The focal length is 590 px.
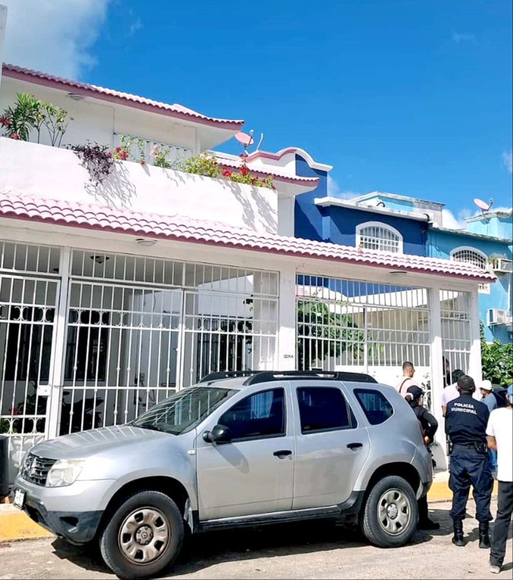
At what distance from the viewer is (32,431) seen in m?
7.89

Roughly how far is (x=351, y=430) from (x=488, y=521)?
5.48 ft

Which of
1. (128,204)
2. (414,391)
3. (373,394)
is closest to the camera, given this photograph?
(373,394)

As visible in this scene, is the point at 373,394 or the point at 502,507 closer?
the point at 502,507

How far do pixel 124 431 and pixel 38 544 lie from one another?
156cm

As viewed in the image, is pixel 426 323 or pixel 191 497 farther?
pixel 426 323

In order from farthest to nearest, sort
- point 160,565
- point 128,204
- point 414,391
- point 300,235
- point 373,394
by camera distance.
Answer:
point 300,235 > point 128,204 > point 414,391 > point 373,394 > point 160,565

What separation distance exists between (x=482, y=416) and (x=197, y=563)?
3.20m

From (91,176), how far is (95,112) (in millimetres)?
3988

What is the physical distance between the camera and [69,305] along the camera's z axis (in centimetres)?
809

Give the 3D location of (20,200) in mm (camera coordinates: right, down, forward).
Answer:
(-3065, -1160, 7672)

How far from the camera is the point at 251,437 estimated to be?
5.60 metres

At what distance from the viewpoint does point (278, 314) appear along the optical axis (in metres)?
9.82

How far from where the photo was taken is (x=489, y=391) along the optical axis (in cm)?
1011

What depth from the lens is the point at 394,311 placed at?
11.4 metres

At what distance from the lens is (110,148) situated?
523 inches

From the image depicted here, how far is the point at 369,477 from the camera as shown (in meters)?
5.99

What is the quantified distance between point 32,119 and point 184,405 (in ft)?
21.5

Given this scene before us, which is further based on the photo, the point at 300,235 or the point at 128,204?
the point at 300,235

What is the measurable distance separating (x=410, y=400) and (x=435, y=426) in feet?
2.28

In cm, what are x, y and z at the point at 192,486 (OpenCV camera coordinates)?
(-57, 173, 520)

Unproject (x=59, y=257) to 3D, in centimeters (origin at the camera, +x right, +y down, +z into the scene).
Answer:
(-276, -46, 829)

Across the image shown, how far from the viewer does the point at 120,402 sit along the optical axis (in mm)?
10562
